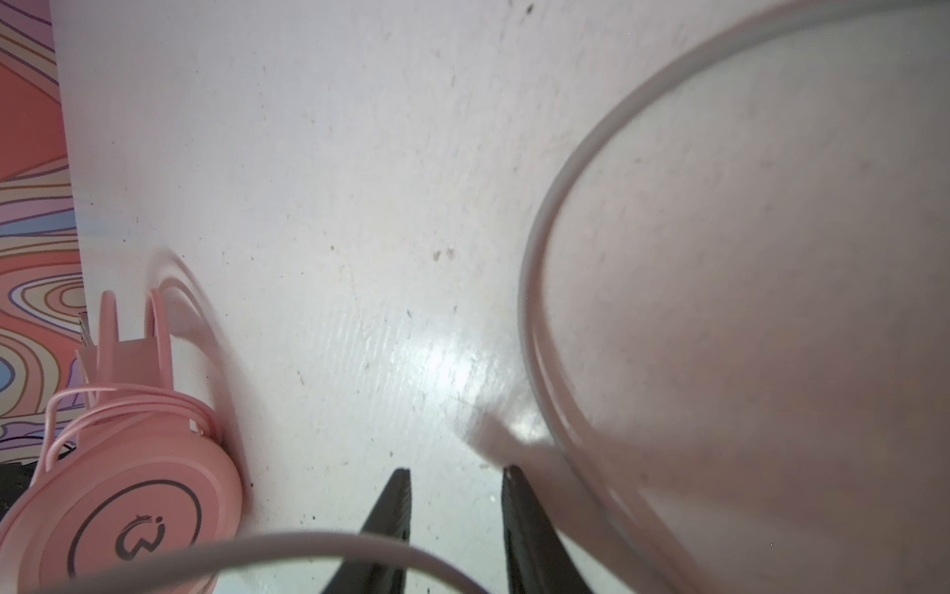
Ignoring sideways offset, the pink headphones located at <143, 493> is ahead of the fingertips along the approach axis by 2 inches.
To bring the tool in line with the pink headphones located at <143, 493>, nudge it left.
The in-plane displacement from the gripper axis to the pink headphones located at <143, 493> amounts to 7 inches to the left and 3 inches down.
